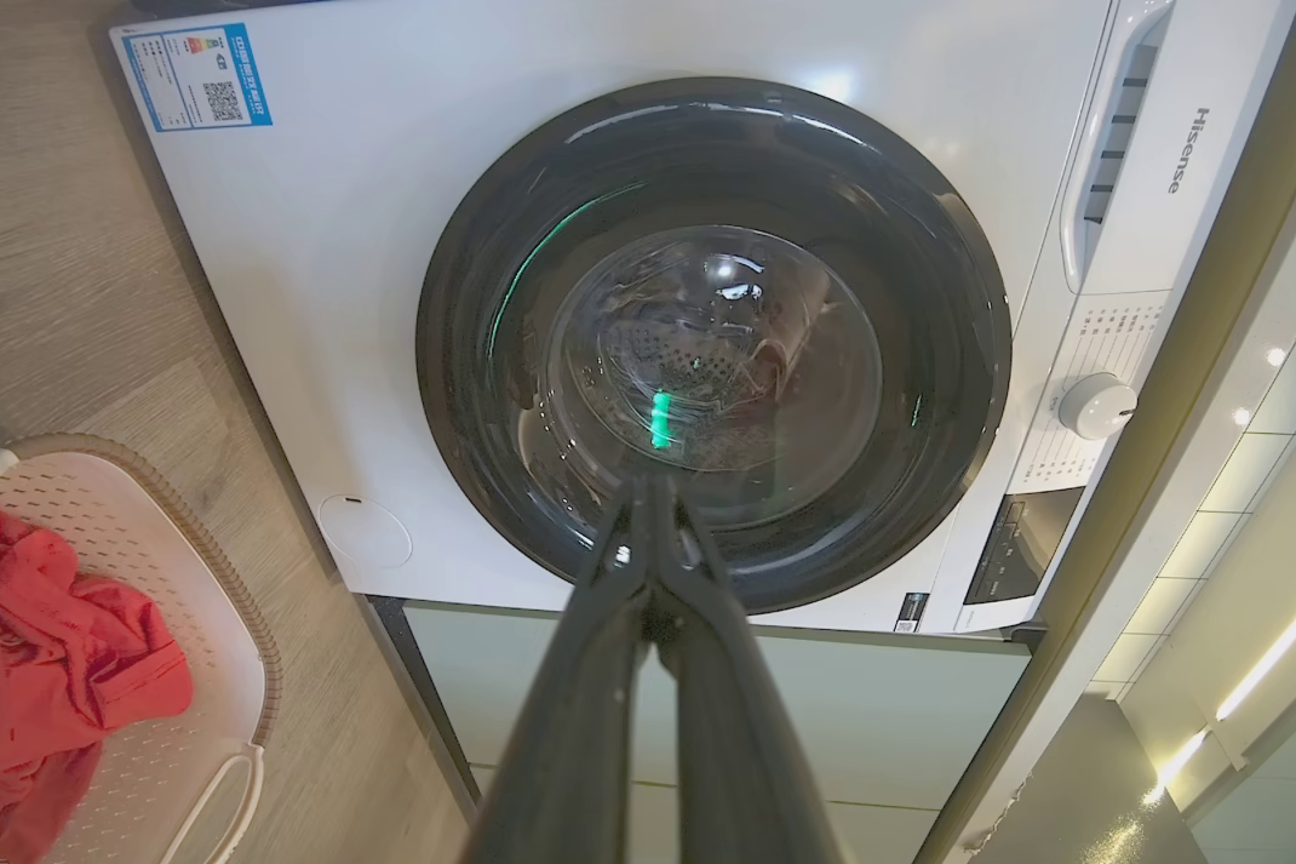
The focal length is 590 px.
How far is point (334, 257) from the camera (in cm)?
48.9
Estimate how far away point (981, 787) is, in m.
0.809
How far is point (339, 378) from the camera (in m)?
0.556
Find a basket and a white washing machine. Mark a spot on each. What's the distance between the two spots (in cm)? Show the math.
Basket: pixel (64, 480), depth ≈ 33.3 cm
White washing machine: pixel (758, 246), depth ≈ 44.7 cm
Gap across the image ≈ 45.4 cm
Depth gap = 44.7 − 33.3 = 11.4 cm
Straight-line distance = √(gap across the image² + depth gap²) = √(45.4² + 11.4²) = 46.8 cm
